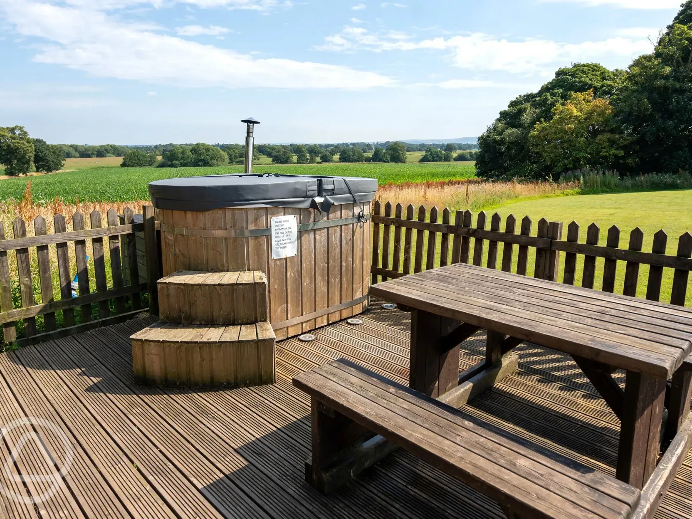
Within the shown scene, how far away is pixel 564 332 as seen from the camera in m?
2.34

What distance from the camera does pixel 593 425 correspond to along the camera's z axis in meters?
3.37

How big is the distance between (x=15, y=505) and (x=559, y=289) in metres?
3.40

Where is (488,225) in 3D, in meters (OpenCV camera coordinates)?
(3.33, -0.79, 11.23)

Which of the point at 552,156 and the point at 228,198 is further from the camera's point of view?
the point at 552,156

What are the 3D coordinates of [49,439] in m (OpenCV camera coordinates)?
(-1.95, 1.18, 3.21)

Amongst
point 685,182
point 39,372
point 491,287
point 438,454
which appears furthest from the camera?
point 685,182

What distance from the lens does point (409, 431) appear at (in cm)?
222

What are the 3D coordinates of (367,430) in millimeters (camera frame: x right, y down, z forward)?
(122, 993, 2805)

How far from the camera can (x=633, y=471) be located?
8.13ft

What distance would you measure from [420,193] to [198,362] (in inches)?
559

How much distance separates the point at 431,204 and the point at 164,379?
42.1 ft

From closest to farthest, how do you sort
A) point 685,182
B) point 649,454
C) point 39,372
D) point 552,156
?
point 649,454, point 39,372, point 685,182, point 552,156

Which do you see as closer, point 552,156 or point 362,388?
point 362,388

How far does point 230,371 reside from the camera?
3.98 m

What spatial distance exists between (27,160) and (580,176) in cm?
8367

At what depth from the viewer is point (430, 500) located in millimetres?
2622

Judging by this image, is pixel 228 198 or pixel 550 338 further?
pixel 228 198

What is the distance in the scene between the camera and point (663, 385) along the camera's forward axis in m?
2.54

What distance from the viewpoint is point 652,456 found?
8.57 ft

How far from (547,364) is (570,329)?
2248mm

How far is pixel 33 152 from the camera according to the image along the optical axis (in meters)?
79.3

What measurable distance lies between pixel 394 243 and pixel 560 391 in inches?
125
